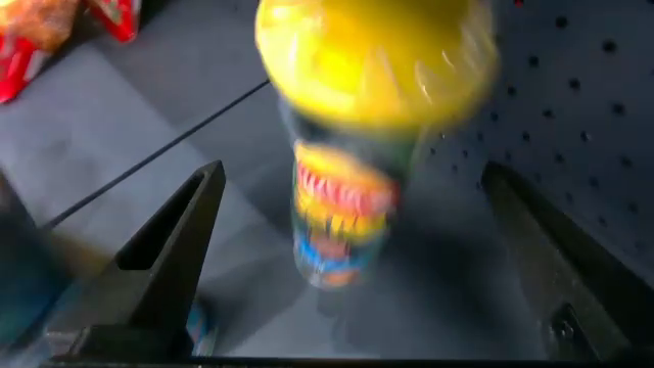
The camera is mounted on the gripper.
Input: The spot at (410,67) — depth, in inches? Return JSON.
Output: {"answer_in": 2.6}
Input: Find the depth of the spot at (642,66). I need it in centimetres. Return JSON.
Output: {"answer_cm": 16.1}
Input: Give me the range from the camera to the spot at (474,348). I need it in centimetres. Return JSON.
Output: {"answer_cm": 23.8}
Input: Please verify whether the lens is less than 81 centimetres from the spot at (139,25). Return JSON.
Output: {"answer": true}
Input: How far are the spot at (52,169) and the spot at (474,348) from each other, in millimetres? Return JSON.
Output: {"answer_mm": 379}
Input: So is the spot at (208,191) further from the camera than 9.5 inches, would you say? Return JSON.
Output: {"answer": false}
